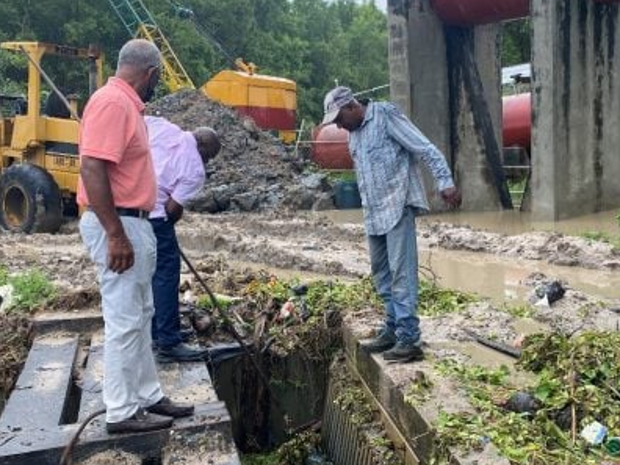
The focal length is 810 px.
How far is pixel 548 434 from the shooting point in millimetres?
3584

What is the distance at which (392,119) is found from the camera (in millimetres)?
4795

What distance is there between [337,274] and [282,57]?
38903mm

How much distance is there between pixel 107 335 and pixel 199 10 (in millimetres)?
41720

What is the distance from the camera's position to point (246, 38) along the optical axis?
1784 inches

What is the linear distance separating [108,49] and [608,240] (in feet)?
113

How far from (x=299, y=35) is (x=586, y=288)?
43687mm

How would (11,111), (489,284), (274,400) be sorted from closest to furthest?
(274,400)
(489,284)
(11,111)

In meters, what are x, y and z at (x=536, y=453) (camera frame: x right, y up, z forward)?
(0.97, -0.95, 3.37)

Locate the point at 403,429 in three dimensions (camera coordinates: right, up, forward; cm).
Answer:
(52, -109, 441)

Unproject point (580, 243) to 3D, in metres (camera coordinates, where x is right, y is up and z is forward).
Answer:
(3.13, -0.12, 9.19)

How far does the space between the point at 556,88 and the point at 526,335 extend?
24.3ft

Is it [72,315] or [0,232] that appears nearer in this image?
[72,315]

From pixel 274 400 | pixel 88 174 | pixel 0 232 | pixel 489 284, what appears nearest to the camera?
pixel 88 174

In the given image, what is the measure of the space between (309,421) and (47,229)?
824 cm

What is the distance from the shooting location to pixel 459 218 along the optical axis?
13.5 m

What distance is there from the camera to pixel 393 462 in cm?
444

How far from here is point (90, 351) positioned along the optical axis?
550 cm

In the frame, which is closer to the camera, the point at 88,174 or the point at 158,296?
the point at 88,174

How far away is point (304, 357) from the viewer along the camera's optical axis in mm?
6057

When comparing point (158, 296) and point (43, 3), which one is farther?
point (43, 3)

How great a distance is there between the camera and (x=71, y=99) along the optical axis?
1414 cm

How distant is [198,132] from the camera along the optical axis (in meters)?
5.90
